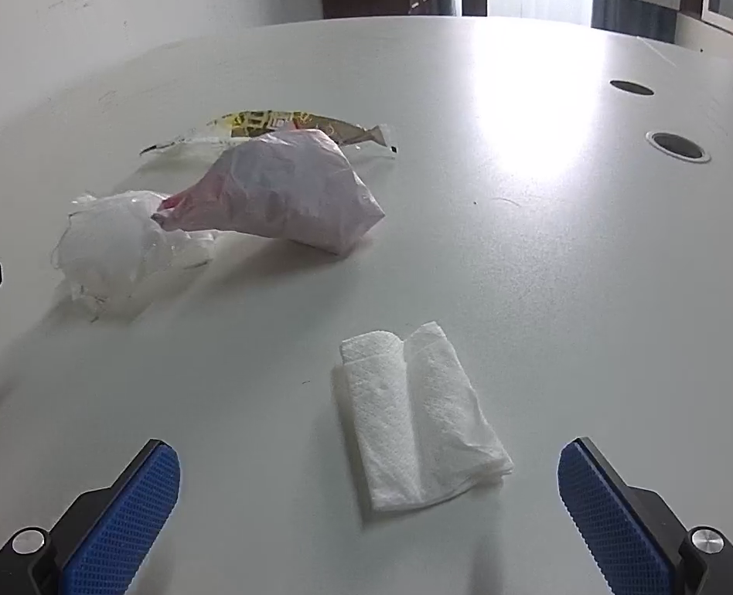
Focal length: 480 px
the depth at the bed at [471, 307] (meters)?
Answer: I can't spot any bed.
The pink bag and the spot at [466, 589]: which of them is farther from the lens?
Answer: the pink bag
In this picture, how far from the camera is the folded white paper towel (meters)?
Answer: 0.164 meters
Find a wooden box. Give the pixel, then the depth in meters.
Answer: I can't spot any wooden box.
